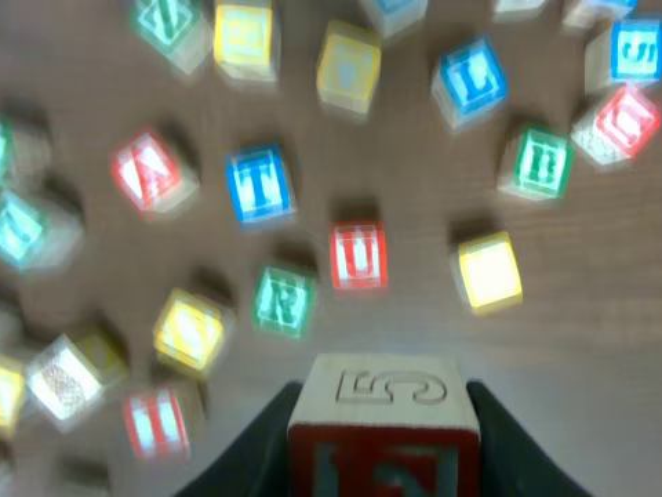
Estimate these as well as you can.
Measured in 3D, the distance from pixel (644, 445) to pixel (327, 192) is 26.0 centimeters.
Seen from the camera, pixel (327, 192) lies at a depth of 27.5 centimeters.
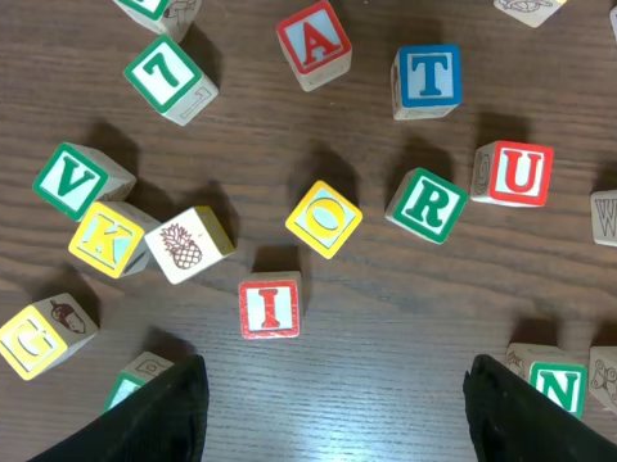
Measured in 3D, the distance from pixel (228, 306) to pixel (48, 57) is 17.6 centimeters.
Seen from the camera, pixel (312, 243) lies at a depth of 21.2 centimeters.
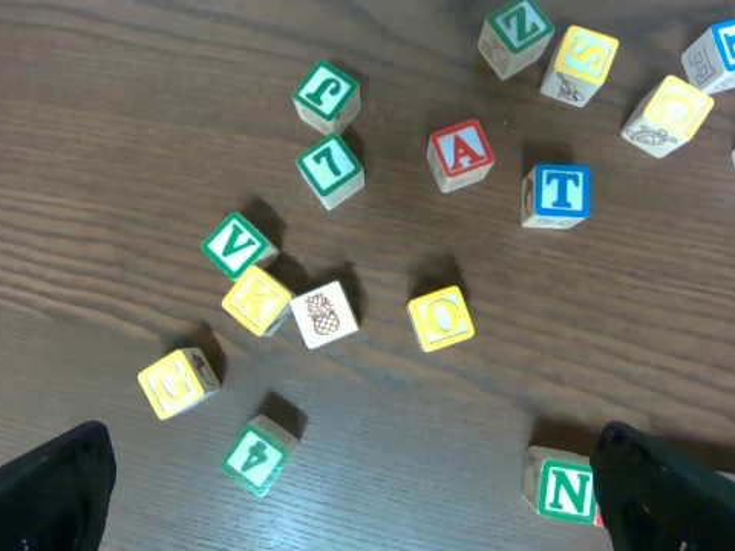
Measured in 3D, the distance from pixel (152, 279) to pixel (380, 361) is 15.6 centimeters.
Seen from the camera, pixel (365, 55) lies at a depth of 32.9 centimeters.
